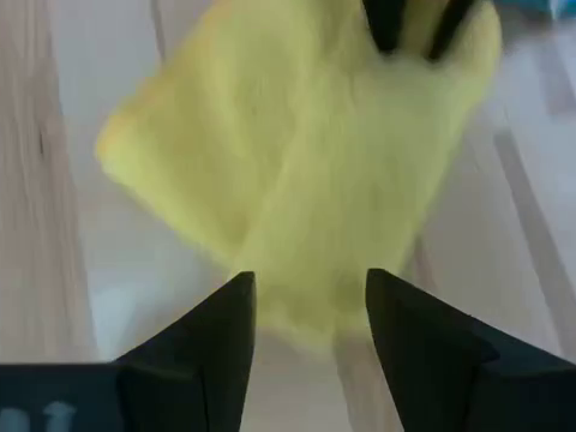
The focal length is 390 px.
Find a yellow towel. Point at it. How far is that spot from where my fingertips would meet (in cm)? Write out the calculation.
Where the fingertips would meet: at (309, 288), depth ≈ 11.0 cm
Yellow towel: at (333, 160), depth ≈ 15.2 cm
Forward = object depth - fingertip depth = 15.2 - 11.0 = 4.2 cm
Right of the fingertips ≈ 1.3 cm
Down from the fingertips ≈ -4.3 cm
Straight-line distance = √(forward² + right² + down²) = √(4.2² + 1.3² + (-4.3)²) = 6.1 cm
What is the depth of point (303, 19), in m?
0.16
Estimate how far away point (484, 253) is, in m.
0.16
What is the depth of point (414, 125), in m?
0.16
